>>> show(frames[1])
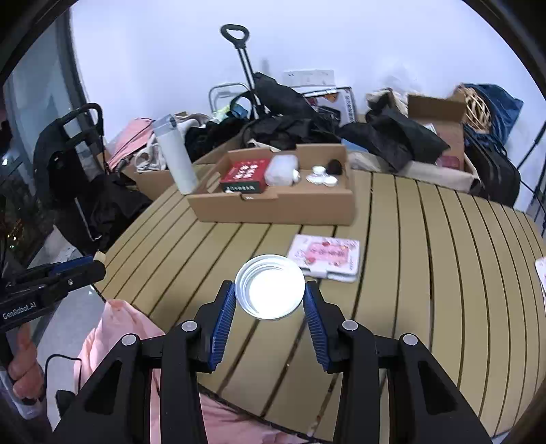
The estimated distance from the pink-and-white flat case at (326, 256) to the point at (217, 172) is 342mm.
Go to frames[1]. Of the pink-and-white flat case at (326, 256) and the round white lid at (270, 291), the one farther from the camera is the pink-and-white flat case.
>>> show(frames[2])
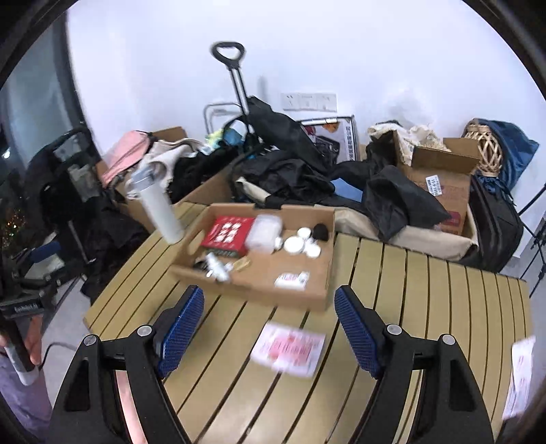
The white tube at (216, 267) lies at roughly 431mm from the camera.
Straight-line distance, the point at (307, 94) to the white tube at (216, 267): 791mm.
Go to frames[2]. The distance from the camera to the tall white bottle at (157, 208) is 463mm.
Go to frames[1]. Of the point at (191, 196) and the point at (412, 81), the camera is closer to the point at (191, 196).
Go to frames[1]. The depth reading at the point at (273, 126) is 650mm.
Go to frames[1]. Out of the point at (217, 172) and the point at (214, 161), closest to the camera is the point at (217, 172).
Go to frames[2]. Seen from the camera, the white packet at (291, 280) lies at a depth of 405mm.
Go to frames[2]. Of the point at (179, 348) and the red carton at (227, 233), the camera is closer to the point at (179, 348).
